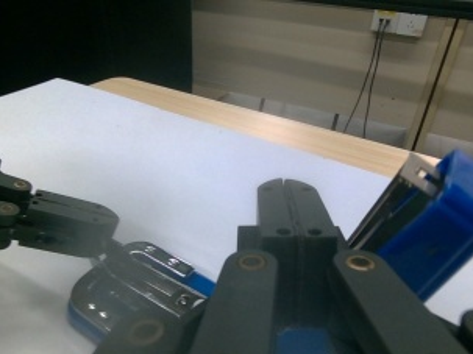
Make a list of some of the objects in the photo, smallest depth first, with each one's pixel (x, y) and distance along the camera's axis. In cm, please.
- blue stapler: [135, 276]; 16.4 cm
- white power outlet: [400, 24]; 114.3 cm

